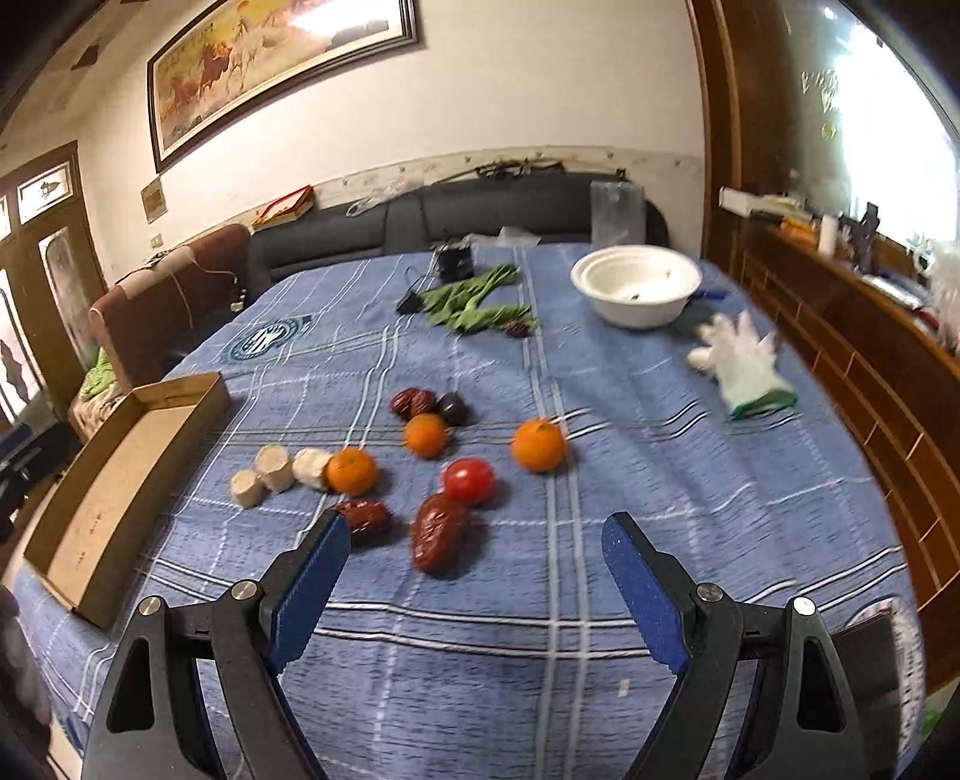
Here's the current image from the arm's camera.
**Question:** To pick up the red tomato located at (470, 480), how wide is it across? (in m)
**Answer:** 0.033 m

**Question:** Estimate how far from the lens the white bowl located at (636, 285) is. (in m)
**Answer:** 0.410 m

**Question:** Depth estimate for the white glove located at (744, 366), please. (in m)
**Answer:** 0.260 m

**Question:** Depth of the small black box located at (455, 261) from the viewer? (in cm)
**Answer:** 52.6 cm

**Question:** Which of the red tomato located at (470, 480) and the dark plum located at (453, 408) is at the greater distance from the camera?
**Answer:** the dark plum

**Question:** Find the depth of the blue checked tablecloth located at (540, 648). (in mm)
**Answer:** 142 mm

